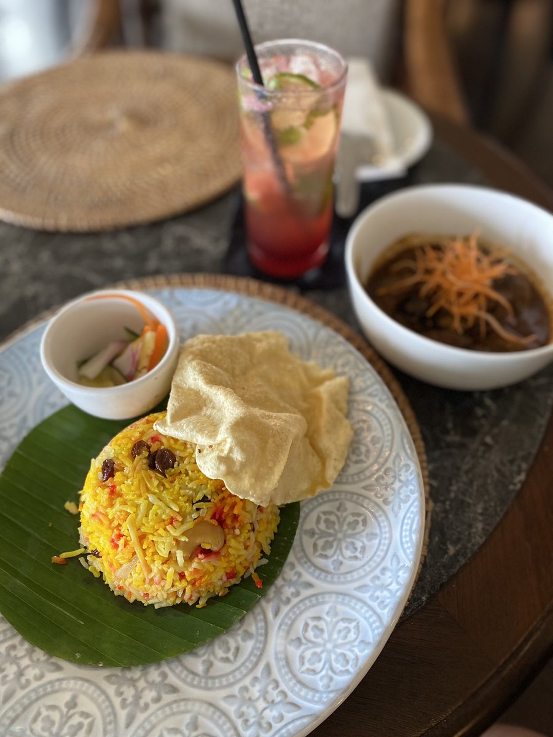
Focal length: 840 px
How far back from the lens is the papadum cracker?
42.4 cm.
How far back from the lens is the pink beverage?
49.6 cm.
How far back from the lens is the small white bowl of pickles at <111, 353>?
47.8 cm.
